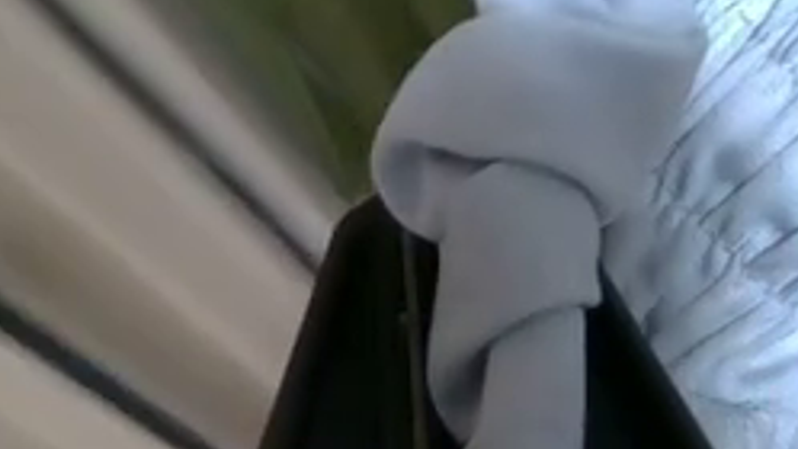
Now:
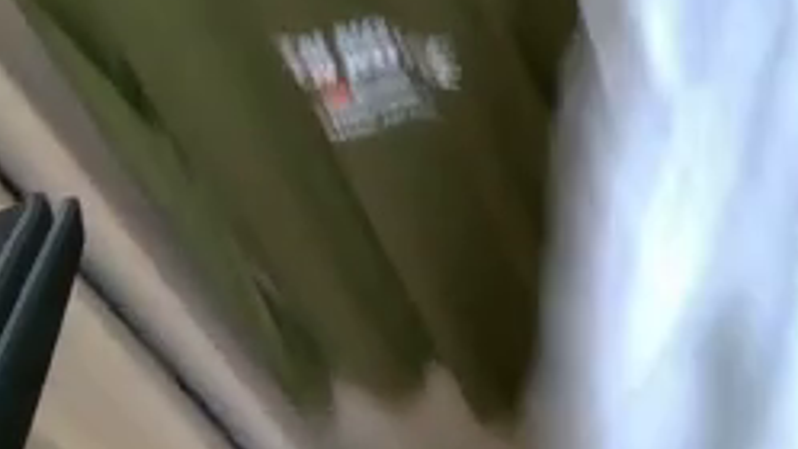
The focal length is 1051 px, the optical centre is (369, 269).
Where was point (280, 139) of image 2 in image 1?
out of view
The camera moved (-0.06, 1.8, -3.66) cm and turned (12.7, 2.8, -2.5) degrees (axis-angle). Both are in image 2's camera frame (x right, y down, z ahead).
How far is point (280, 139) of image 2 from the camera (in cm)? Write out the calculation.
In image 1: out of view, so can't triangulate
Depth ≈ 78.4 cm
